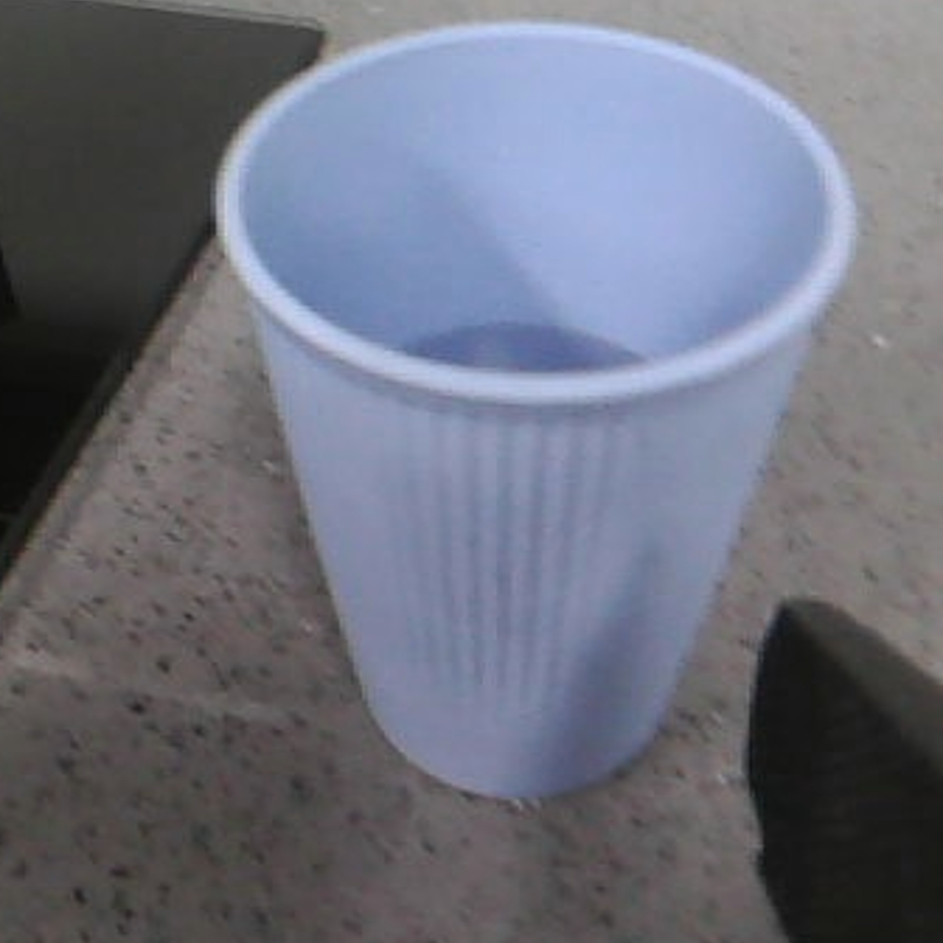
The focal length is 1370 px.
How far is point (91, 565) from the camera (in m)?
0.277
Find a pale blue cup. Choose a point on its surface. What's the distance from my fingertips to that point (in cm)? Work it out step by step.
Where the fingertips would meet: pixel (380, 714), depth ~ 11.7 cm
Pale blue cup: pixel (540, 256), depth ~ 23.3 cm
Forward = object depth - fingertip depth = 23.3 - 11.7 = 11.6 cm
Right of the fingertips ~ 2.8 cm
Down from the fingertips ~ -4.6 cm
Straight-line distance = sqrt(forward**2 + right**2 + down**2) = sqrt(11.6**2 + 2.8**2 + (-4.6)**2) = 12.8 cm
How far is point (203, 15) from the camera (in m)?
0.438
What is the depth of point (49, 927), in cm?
22.1
